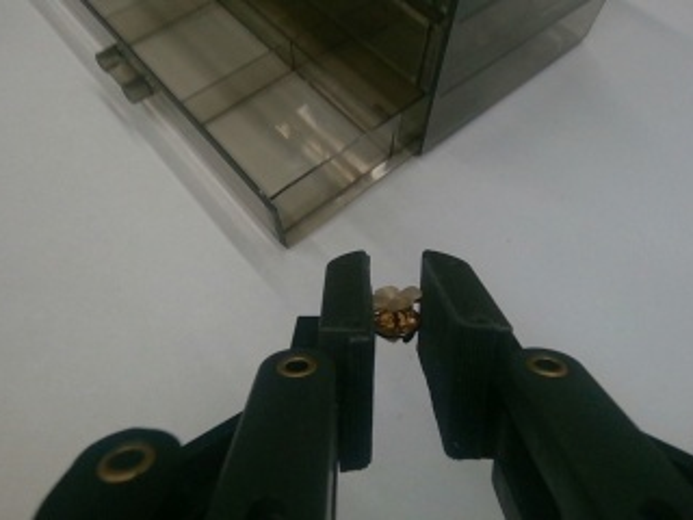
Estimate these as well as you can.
Looking at this photo, what's the depth of the small gold-coloured trinket located at (397, 310)? 0.095 metres
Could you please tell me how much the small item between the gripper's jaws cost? Sorry, I can't tell from the photo.
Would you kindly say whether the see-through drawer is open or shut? It is open.
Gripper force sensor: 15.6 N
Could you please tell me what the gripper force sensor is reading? The gripper force sensor is reading 15.6 N.
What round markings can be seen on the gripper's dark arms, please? Brass-coloured rings
What's the length of the vector from the small gold-coloured trinket located at (397, 310) to the spot at (161, 150)? 0.170 metres
